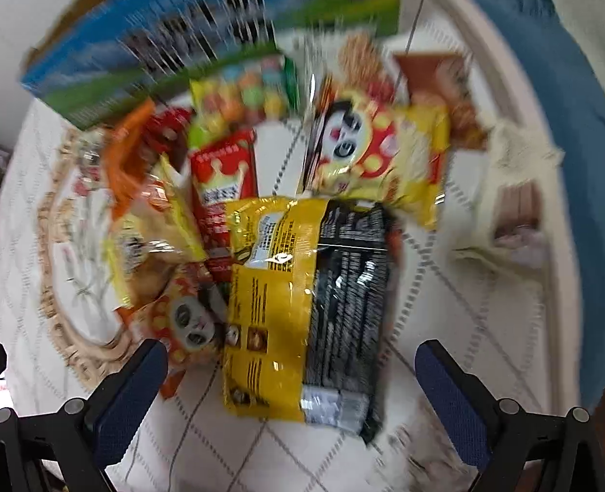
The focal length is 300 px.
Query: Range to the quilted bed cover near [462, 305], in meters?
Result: It's roughly 0.200 m from the lens.
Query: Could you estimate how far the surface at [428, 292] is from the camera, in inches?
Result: Looks like 8.1 in.
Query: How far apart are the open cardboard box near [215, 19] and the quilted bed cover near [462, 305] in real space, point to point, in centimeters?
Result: Straight line: 30.7 cm.
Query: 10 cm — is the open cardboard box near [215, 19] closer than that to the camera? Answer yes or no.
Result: No.
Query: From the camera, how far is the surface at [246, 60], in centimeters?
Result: 25.1 cm from the camera.
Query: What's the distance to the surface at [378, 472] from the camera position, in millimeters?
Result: Close to 192 mm.
